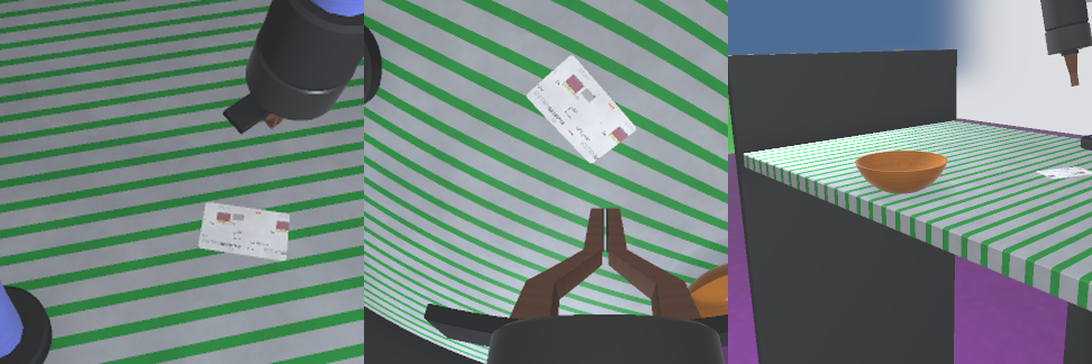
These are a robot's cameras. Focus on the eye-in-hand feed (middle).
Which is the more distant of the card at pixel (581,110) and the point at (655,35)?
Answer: The card at pixel (581,110).
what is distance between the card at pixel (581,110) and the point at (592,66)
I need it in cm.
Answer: About 3.9 centimeters.
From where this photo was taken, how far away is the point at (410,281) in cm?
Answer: About 43.8 centimeters.
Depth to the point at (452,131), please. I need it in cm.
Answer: About 28.7 centimeters.
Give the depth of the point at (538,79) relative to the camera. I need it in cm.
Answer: About 24.6 centimeters.
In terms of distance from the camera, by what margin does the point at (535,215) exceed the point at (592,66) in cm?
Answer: About 8.9 centimeters.
